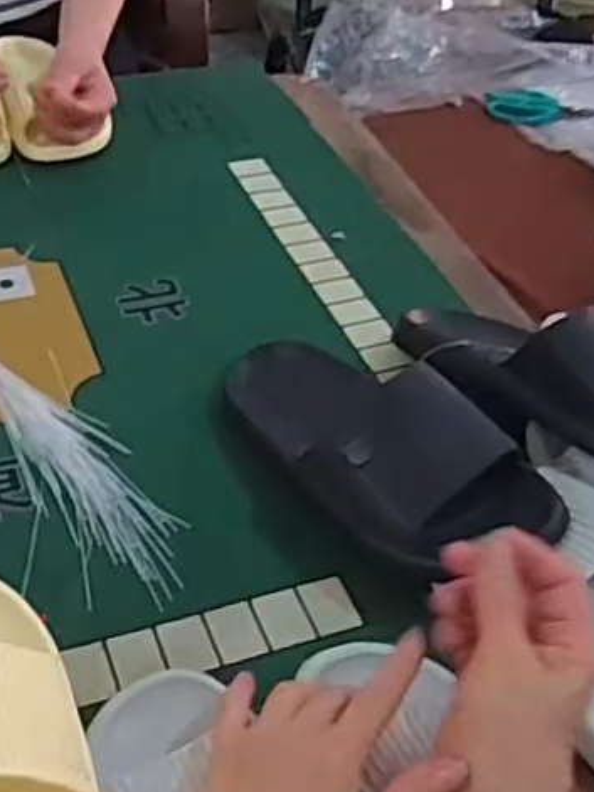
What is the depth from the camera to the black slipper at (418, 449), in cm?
61.2
